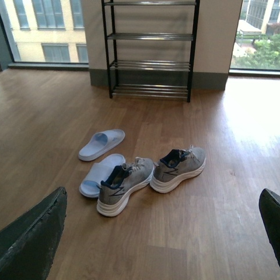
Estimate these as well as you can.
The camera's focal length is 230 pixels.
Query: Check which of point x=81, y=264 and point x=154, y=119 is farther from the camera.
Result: point x=154, y=119
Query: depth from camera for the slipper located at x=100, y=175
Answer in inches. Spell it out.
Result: thirty-one inches
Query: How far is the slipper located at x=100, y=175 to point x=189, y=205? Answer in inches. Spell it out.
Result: twelve inches
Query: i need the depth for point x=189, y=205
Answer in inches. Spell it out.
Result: twenty-nine inches
